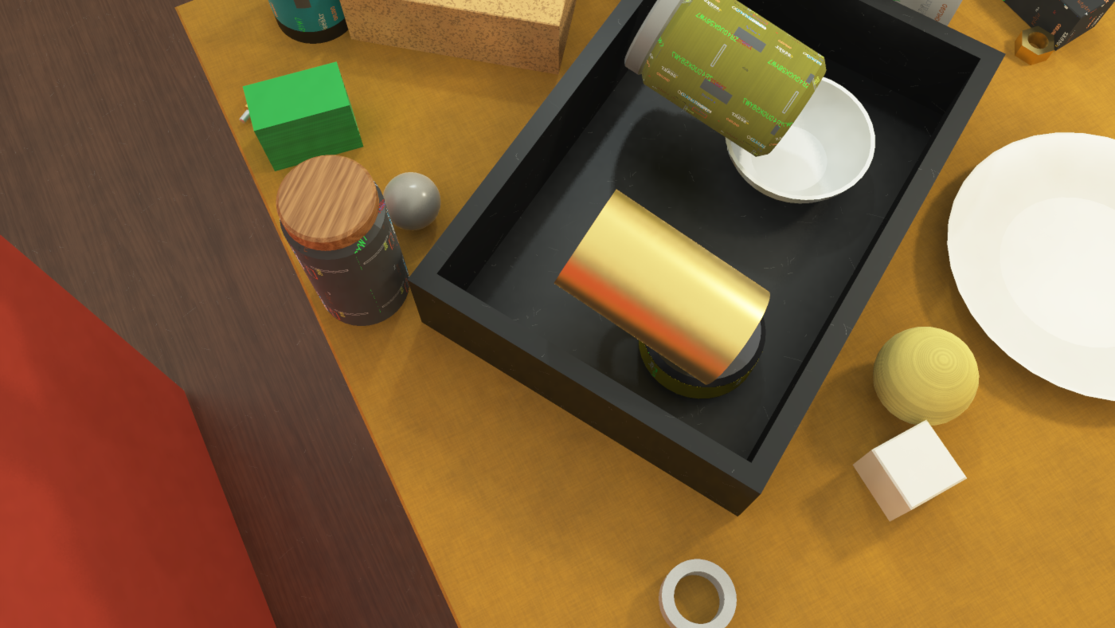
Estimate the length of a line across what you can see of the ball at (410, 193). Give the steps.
Real size ~ 4.2 cm
Opposite edges: (404, 173), (422, 228)
Size in the image = sqrt((422 - 404)**2 + (228 - 173)**2) = 58 px
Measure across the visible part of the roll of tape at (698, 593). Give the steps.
Real size ~ 4.8 cm
Opposite edges: (659, 593), (735, 593)
Size in the image = 735 - 659 = 76 px
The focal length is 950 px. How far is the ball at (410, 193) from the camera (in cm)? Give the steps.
Distance = focal length * real size / size in the image = 950 * 4.2 / 58 = 68.8 cm
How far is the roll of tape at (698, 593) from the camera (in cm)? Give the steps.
Distance = focal length * real size / size in the image = 950 * 4.8 / 76 = 60.0 cm
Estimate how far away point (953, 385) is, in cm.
60.6
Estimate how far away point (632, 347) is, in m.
0.68
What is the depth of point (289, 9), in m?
0.74
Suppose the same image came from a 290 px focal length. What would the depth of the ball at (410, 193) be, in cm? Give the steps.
Distance = focal length * real size / size in the image = 290 * 4.2 / 58 = 21.0 cm
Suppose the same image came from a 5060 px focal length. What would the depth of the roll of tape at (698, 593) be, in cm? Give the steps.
Distance = focal length * real size / size in the image = 5060 * 4.8 / 76 = 319.6 cm
